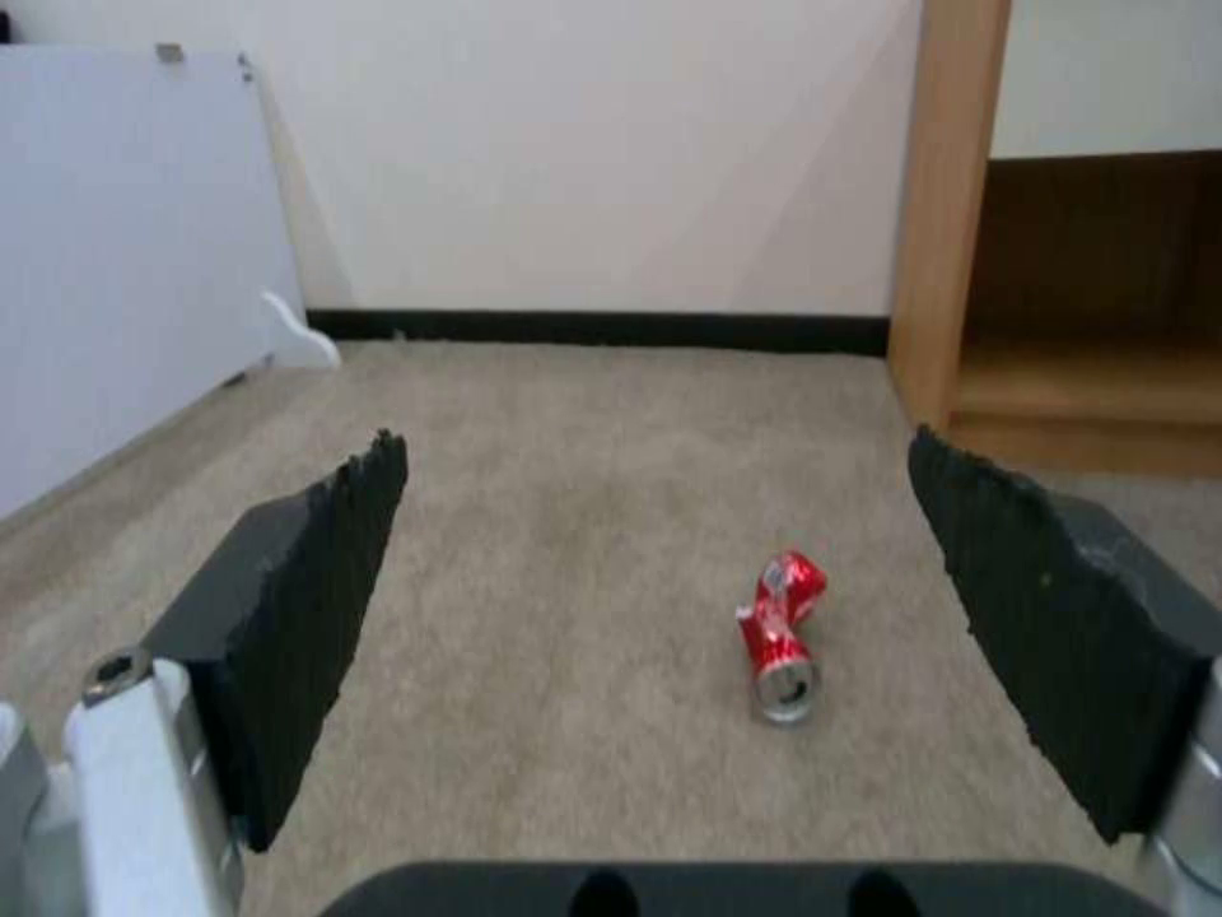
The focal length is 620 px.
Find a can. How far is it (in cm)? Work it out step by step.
Position in the image: (783, 666)
Edge pixels: (753, 665), (807, 652)
Size in pixels = sqrt((807 - 753)^2 + (665 - 652)^2) = 56 px
Physical size: about 4.2 cm
Distance = focal length * physical size / size in pixels = 620 * 4.2 / 56 = 46.5 cm
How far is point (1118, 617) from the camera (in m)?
0.08
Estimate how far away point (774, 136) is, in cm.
97.5
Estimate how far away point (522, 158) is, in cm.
107.3
